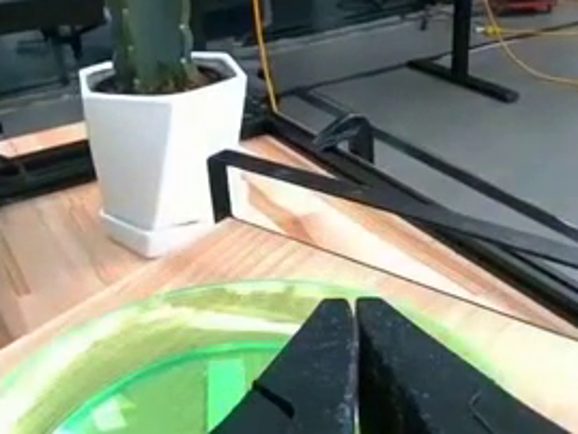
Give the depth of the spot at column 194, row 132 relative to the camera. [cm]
54.6 cm
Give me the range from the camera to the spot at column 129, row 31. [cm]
53.4 cm
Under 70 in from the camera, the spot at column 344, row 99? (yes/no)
no
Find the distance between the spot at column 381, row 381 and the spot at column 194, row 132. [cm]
47.8 cm
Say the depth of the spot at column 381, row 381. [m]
0.083 m
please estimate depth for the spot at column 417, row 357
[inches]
3.2 in
